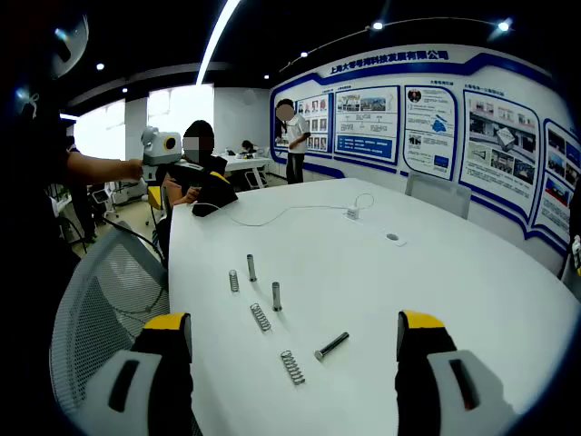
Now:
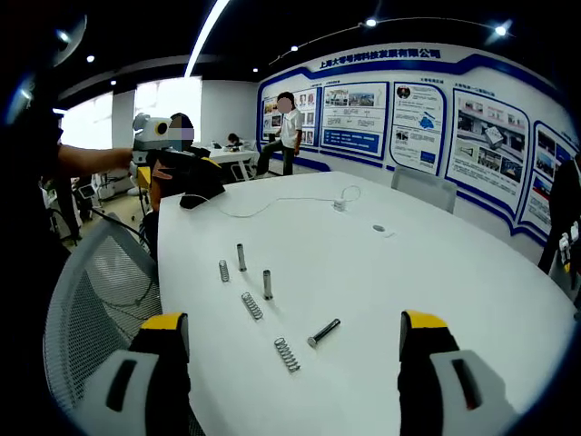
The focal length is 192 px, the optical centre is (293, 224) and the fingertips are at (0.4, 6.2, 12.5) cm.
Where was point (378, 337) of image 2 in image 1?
[386, 351]
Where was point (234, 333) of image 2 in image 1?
[241, 344]
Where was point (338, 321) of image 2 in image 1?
[347, 335]
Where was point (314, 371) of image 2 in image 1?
[319, 383]
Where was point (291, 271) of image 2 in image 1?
[301, 280]
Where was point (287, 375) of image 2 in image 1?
[292, 387]
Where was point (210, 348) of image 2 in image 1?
[218, 356]
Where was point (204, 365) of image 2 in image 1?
[211, 371]
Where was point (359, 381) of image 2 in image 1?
[364, 396]
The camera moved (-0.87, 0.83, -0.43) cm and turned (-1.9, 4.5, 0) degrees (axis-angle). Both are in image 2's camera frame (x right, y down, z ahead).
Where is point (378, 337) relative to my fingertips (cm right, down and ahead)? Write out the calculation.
Match in image 1: (386, 351)
Lens distortion: too large to triangulate
Estimated depth ≈ 23.6 cm
Right of the camera ≈ 12.9 cm
Down from the camera ≈ 17.3 cm
From the fingertips = (right, down, depth) − fingertips = (12.9, 17.3, 23.6) − (0.4, 6.2, 12.5) = (12.5, 11.1, 11.1) cm
Between the fingers? no
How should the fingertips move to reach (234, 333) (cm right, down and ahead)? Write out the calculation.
Match in image 1: (241, 344)
Lens distortion: too large to triangulate
Estimated depth ≈ 23.8 cm
Right of the camera ≈ -8.6 cm
Down from the camera ≈ 15.9 cm
From the fingertips = (right, down, depth) − fingertips = (-8.6, 15.9, 23.8) − (0.4, 6.2, 12.5) = (-9.0, 9.7, 11.3) cm
Between the fingers? no
